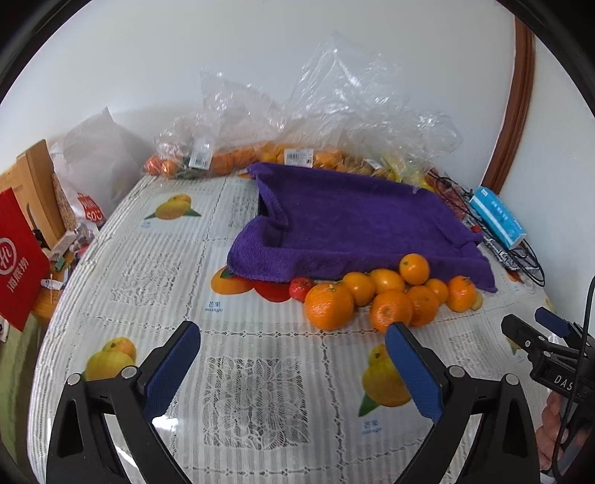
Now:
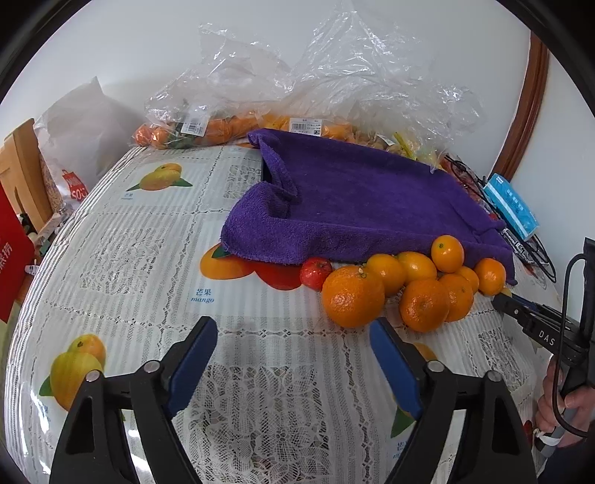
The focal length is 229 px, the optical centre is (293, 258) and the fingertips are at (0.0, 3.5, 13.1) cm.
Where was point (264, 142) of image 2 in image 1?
[260, 179]
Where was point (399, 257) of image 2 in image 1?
[371, 274]
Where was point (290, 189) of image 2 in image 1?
[283, 219]
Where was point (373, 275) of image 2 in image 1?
[342, 289]
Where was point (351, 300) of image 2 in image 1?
[323, 308]
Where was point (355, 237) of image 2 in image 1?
[331, 260]
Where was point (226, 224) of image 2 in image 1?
[231, 251]
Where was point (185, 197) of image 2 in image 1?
[195, 226]
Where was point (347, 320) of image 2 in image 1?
[322, 324]
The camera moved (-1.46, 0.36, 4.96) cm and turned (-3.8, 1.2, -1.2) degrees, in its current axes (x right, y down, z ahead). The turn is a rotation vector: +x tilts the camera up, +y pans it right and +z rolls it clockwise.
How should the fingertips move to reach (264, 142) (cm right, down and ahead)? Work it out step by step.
Match in image 1: (260, 179)
Lens distortion: too large to triangulate
Estimated depth ≈ 21.6 cm
Right of the camera ≈ -3.1 cm
Down from the camera ≈ -12.1 cm
From the fingertips = (right, down, depth) - fingertips = (-3.1, -12.1, 21.6) - (0.0, 3.5, 13.1) = (-3.1, -15.6, 8.5) cm
Would the fingertips close on that exact spot? no
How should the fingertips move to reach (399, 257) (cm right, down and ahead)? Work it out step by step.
Match in image 1: (371, 274)
Lens distortion: too large to triangulate
Estimated depth ≈ 17.8 cm
Right of the camera ≈ 8.9 cm
Down from the camera ≈ -0.1 cm
From the fingertips = (right, down, depth) - fingertips = (8.9, -0.1, 17.8) - (0.0, 3.5, 13.1) = (8.9, -3.6, 4.7) cm
Would the fingertips close on that exact spot? no
